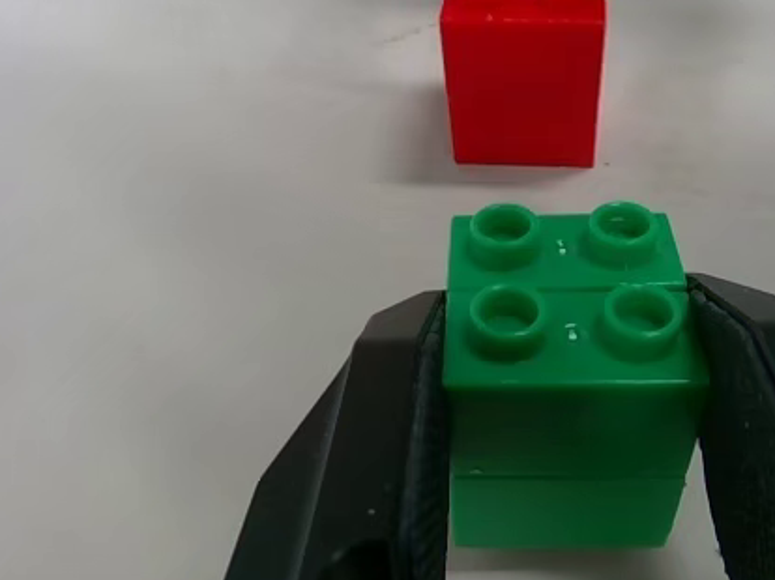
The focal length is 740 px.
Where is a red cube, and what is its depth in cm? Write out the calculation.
Pixel: (523, 8)
Edges: (442, 41), (601, 44)
Apparent size = √((601 - 442)² + (44 - 41)²) = 159 px
Physical size ≈ 2.9 cm
Depth = focal length × physical size / apparent size = 740 × 2.9 / 159 = 13.5 cm
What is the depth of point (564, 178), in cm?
15.7
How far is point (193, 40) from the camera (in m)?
0.187
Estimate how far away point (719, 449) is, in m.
0.083
